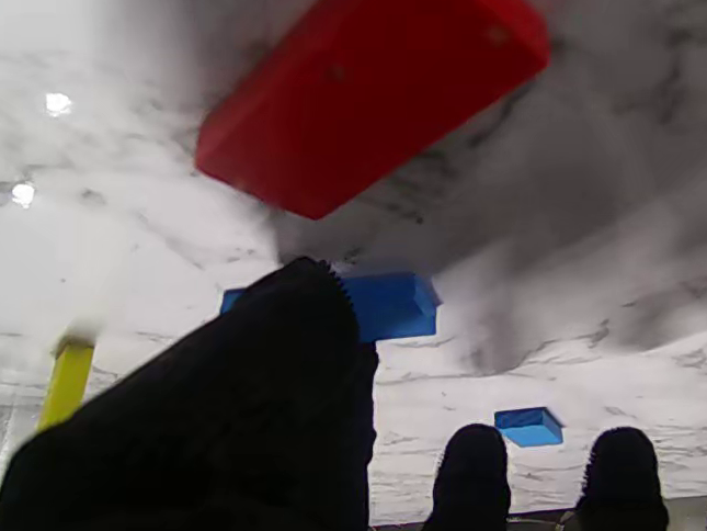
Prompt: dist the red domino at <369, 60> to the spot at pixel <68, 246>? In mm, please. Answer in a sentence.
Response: Measured in 3D, the distance from the red domino at <369, 60> to the spot at pixel <68, 246> is 78 mm.

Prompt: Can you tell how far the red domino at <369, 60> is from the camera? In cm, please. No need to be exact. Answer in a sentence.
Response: The estimated depth of the red domino at <369, 60> from the camera is 6 cm.

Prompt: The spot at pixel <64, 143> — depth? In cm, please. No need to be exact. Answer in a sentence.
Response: Relative to the camera, the spot at pixel <64, 143> sits at a depth of 9 cm.

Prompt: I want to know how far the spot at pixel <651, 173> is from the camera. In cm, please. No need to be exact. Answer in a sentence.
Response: Along the camera's viewing axis, the spot at pixel <651, 173> is 9 cm out.

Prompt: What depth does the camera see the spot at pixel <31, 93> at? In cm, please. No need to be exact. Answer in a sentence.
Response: Relative to the camera, the spot at pixel <31, 93> sits at a depth of 8 cm.

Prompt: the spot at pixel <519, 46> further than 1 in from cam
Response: yes

